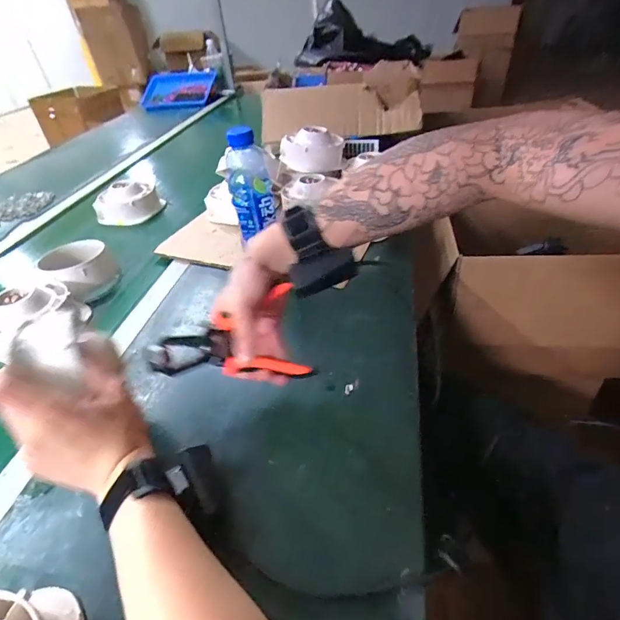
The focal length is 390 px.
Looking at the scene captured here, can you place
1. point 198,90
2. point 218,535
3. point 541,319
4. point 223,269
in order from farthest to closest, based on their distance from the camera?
point 198,90 > point 541,319 > point 223,269 > point 218,535

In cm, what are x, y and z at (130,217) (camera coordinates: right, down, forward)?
(-40.7, -21.0, 87.8)

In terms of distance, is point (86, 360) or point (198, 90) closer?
point (86, 360)

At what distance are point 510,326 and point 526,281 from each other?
111 millimetres

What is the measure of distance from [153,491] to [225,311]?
17.6 cm

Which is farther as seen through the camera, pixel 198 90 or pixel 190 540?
pixel 198 90

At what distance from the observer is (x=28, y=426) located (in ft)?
1.002

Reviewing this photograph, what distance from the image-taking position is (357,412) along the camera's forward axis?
43.9 cm

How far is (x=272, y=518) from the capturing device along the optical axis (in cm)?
34.9

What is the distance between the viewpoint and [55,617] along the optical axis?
0.999ft

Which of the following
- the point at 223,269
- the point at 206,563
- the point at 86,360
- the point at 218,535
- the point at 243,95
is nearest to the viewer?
the point at 206,563

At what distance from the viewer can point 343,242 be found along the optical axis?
40.5cm

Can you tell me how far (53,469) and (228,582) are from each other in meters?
0.172

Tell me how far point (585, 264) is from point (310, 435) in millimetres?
639

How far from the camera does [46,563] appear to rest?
342mm

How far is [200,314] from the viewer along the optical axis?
1.944ft

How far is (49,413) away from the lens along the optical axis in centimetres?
30.8

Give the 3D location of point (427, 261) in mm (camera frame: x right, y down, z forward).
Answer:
(229, -94, 751)

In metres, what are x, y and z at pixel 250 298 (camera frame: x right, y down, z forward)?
(-0.059, -0.011, 0.382)

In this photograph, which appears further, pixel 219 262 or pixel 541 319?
pixel 541 319

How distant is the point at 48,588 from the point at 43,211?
3.006 feet

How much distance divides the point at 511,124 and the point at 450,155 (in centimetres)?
6.1

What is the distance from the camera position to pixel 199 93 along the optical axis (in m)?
1.799
